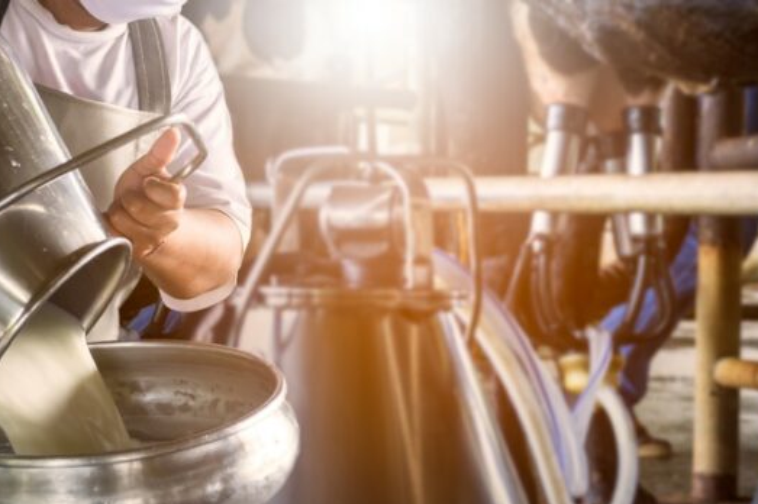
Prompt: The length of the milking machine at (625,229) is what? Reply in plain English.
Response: 0.34 m or so.

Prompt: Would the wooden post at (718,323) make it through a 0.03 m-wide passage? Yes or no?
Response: No.

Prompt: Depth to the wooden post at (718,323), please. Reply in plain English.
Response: Its depth is about 2.20 m.

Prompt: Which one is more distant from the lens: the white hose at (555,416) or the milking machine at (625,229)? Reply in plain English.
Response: Looks like the milking machine.

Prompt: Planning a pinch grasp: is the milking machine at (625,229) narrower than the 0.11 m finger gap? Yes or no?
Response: No.

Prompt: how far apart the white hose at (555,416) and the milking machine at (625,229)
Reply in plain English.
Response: Around 0.60 m.

